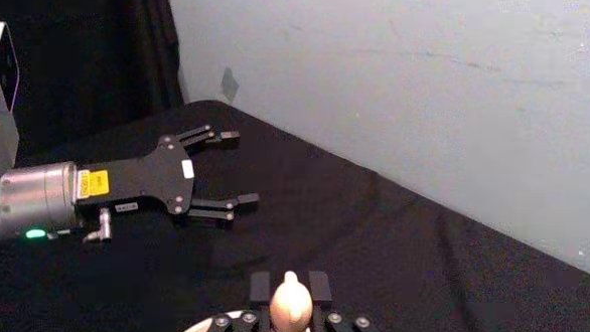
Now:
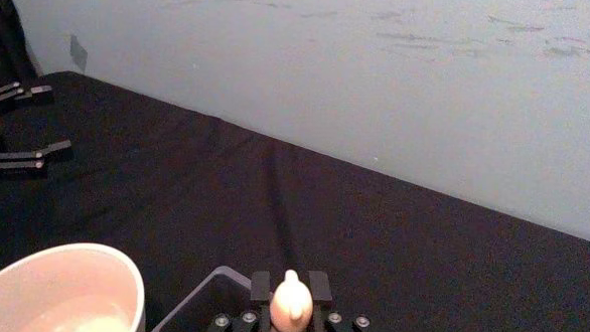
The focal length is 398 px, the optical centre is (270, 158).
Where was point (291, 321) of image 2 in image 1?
moved
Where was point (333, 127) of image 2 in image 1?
[525, 207]
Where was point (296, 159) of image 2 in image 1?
[472, 236]
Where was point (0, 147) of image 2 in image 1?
[193, 192]
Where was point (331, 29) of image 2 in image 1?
[552, 100]
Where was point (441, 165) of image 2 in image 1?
out of view
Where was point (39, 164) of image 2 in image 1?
[230, 216]
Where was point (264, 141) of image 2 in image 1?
[430, 207]
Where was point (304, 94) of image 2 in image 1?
[493, 165]
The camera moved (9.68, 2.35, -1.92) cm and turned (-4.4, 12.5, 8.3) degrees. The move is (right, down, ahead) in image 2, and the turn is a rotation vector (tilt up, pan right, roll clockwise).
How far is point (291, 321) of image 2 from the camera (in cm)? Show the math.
Same point in image 1: it moved, so can't triangulate
Depth by eye ≈ 14.0 cm
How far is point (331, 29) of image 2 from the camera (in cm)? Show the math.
Same point in image 1: (552, 100)
Lens distortion: small
Without the rotation = (552, 100) rotated by (4.4, -12.5, -8.3) degrees = (429, 46)
Shift in x = 429 − 331 = 98 px
Pixels from centre = 429 − 270 = 159 px
Depth = (focal length × move right − pixels from centre × move ahead) / shift = (398 × 9.68 − 159 × (-1.92)) / 98 = (3852.64 − (-305.28)) / 98 = 4157.92 / 98 = 42.4 cm
